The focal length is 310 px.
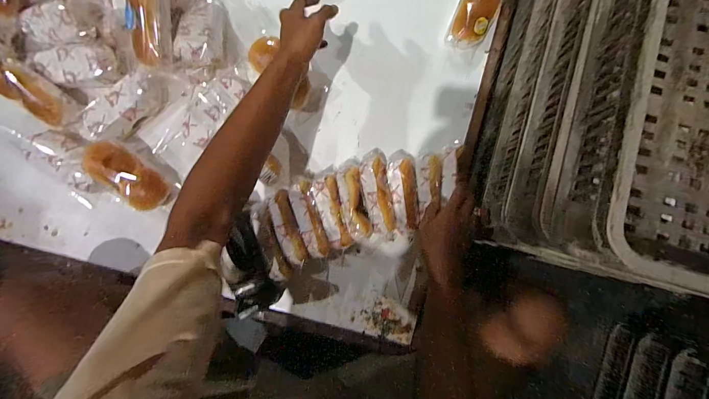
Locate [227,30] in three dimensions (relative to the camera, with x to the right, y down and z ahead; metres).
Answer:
(-0.244, -0.322, 0.596)

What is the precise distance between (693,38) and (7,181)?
109.6 centimetres

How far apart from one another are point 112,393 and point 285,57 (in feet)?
1.287

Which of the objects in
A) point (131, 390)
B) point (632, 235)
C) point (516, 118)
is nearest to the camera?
point (131, 390)

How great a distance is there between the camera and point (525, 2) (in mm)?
629

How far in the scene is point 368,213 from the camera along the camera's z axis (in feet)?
1.840

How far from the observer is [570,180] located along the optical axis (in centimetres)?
36.1

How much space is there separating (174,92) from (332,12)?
343mm

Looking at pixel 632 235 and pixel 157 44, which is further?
pixel 157 44

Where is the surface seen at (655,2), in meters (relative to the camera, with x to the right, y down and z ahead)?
(0.283, -0.184, 0.292)

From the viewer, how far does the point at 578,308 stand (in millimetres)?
400

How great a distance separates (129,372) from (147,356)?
1.4 centimetres

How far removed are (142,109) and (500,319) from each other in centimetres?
70.4

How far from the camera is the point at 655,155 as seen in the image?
367mm

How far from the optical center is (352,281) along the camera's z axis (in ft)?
2.006

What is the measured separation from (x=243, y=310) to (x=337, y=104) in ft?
1.341

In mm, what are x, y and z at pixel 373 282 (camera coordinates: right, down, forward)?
(38, 163, 612)

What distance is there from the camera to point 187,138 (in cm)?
56.0

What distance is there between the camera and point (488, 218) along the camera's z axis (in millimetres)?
528

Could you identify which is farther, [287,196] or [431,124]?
[431,124]

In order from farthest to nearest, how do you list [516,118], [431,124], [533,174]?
[431,124] → [516,118] → [533,174]

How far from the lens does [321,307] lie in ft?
1.990

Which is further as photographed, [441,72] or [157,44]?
[441,72]
